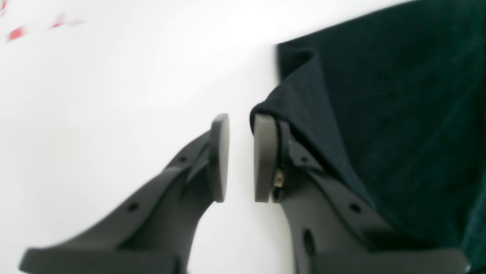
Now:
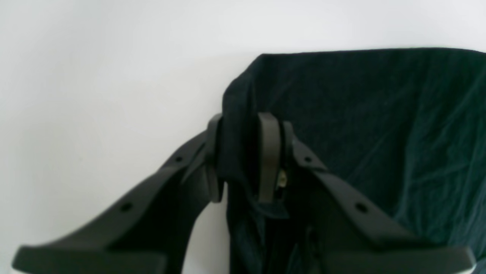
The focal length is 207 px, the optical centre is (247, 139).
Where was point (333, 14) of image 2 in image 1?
out of view
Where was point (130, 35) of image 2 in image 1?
[177, 59]
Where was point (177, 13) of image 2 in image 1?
[208, 31]
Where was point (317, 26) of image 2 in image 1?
[345, 0]
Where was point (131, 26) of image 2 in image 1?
[177, 53]
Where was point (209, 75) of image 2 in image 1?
[241, 77]
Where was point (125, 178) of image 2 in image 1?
hidden
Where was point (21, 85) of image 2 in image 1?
[121, 110]
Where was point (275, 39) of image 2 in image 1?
[298, 28]
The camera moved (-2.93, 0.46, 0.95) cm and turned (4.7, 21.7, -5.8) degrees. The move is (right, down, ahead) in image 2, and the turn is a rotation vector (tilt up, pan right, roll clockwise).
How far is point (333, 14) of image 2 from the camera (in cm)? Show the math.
Same point in image 1: out of view, so can't triangulate
Depth ≈ 13.3 cm
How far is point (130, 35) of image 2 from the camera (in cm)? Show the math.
Same point in image 1: (177, 59)
Lens distortion: small
Corrected for the turn = (177, 59) rotated by (-4.7, -21.7, 5.8) degrees = (86, 50)
Parallax in x = 86 - 130 = -44 px
Pixels from centre = 86 - 247 = -161 px
Depth = (focal length · move right - pixels from centre · move ahead) / parallax = (207 · (-2.93) - (-161) · 0.95) / (-44) = (-606.51 - (-152.95)) / (-44) = -453.56 / (-44) = 10.3 cm
